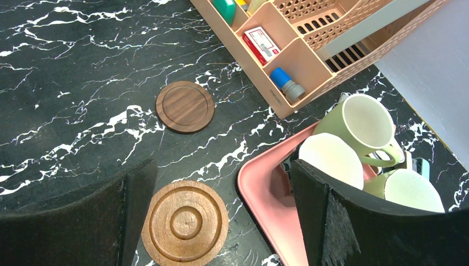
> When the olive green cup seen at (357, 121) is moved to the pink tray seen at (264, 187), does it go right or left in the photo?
left
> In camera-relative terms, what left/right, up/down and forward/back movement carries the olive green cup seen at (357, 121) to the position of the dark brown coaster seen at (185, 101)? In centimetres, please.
25.6 centimetres left, 3.3 centimetres up, 2.4 centimetres forward
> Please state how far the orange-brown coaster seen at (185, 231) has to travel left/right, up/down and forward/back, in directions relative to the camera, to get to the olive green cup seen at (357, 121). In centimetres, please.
24.2 centimetres right, 14.1 centimetres up, 4.4 centimetres forward
